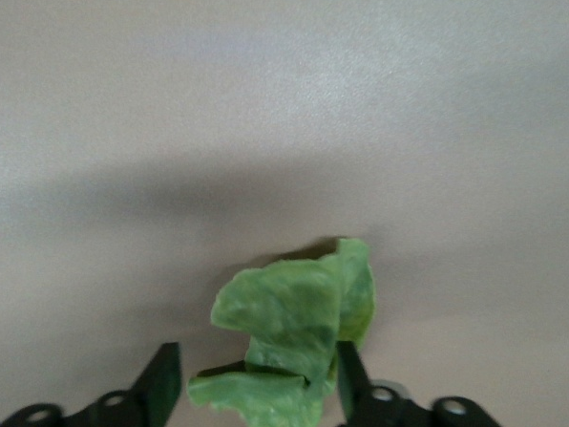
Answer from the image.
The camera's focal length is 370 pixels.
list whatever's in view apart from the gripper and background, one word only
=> Lettuce
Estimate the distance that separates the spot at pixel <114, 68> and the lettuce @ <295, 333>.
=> 13.9 centimeters
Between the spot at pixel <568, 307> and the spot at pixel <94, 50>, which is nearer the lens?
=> the spot at pixel <94, 50>
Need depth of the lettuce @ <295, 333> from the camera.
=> 15.9 centimeters
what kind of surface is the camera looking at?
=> It's a plain, pale grey-beige surface with a slight sheen.
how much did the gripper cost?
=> Can't tell from the photo
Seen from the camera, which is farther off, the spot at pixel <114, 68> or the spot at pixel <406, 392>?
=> the spot at pixel <406, 392>
